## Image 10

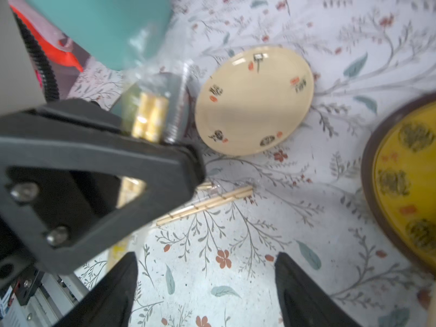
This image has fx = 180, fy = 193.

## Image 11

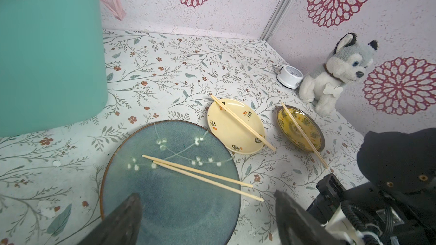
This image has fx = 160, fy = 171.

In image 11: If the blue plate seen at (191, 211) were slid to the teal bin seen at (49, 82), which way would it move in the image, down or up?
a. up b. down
a. up
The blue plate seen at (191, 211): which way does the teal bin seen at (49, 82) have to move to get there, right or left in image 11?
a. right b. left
a. right
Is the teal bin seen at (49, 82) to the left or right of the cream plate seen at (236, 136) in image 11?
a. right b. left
b. left
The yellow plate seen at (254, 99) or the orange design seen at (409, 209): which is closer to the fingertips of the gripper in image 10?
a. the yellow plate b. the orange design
b. the orange design
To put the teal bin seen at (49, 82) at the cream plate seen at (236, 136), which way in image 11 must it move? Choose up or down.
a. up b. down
b. down
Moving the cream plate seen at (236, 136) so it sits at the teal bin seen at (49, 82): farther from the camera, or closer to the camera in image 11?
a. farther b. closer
b. closer
